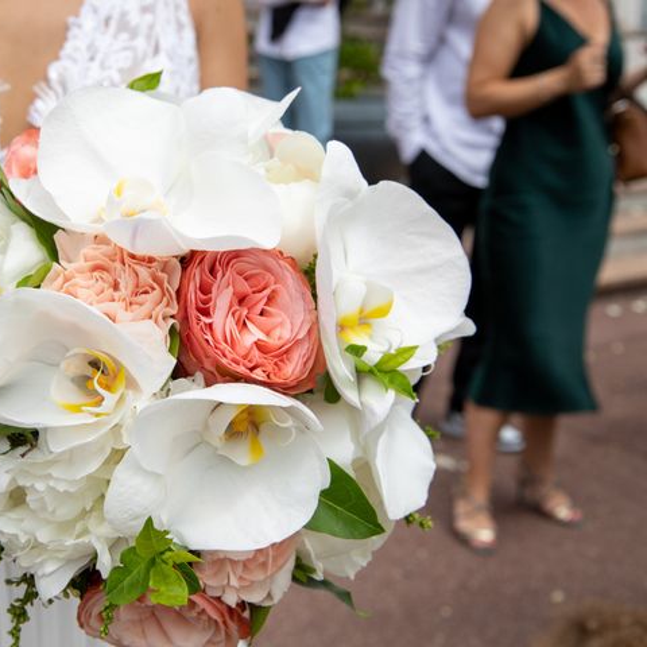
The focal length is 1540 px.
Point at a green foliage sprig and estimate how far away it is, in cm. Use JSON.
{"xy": [151, 573], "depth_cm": 66.6}
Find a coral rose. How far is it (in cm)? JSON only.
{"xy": [250, 320], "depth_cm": 67.9}
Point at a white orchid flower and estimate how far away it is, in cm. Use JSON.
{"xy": [383, 279], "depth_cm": 71.7}
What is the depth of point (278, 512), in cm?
67.5
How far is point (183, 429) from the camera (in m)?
0.67
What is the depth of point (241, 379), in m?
0.67
